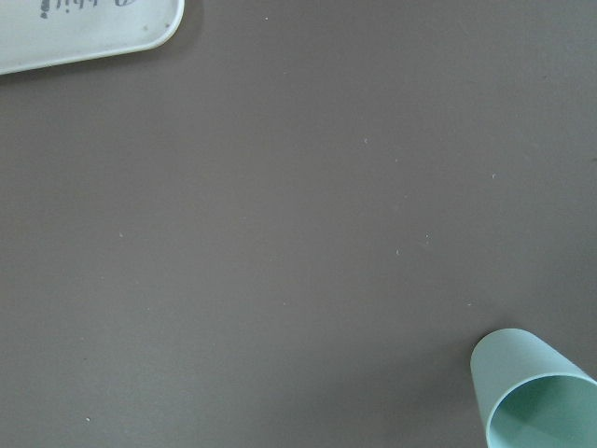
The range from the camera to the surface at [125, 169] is 348mm.
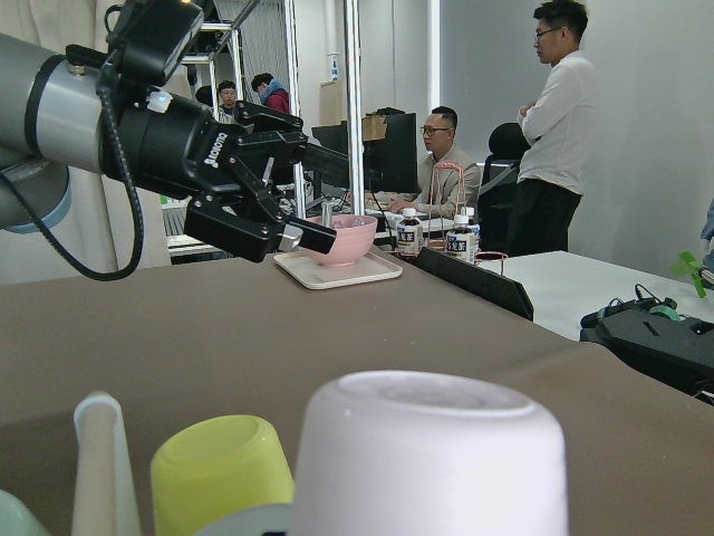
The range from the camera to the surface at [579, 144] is 2272mm.
